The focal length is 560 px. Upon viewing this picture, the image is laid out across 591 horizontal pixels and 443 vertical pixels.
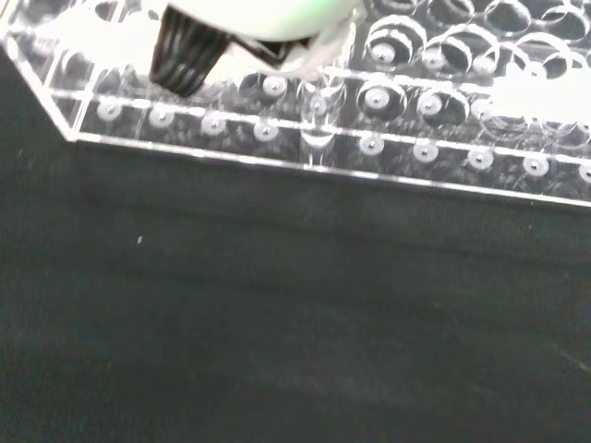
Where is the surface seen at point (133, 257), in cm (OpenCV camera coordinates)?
(-6.8, 1.5, 23.3)

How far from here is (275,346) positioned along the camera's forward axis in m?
0.22

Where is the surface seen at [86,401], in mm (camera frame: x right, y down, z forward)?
(-78, 66, 211)

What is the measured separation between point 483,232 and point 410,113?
2.41 inches

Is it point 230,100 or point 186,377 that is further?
point 230,100

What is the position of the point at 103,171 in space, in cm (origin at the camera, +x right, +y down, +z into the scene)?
(-8.5, -2.2, 24.8)

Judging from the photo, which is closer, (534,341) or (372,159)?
(534,341)

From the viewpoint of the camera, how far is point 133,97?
0.833ft

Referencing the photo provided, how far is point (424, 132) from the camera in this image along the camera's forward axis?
0.822 feet

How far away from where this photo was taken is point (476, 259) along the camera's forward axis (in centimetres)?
23.5

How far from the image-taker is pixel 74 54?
0.765ft

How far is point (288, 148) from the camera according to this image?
251mm

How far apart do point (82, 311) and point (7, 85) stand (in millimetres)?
118

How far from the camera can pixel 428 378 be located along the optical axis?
0.22 metres

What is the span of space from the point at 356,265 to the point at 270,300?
0.04m

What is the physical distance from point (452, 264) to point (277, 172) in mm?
84

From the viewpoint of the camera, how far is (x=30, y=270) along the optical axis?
230mm

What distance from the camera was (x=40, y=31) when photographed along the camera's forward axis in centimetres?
21.1

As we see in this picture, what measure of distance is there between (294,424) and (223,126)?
5.12 inches

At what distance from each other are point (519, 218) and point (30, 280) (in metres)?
0.20

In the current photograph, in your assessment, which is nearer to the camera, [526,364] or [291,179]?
[526,364]
